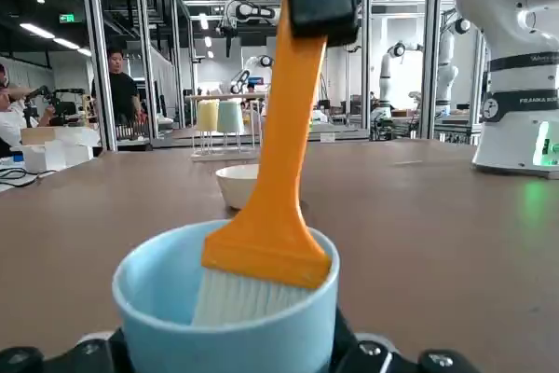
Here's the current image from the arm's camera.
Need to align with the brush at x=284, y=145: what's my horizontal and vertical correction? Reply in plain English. I'd say 16 mm right and 69 mm up.
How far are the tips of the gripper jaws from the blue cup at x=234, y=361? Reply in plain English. 69 mm away.
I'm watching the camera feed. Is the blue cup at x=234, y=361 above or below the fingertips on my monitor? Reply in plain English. In the picture, the blue cup at x=234, y=361 is below the fingertips.
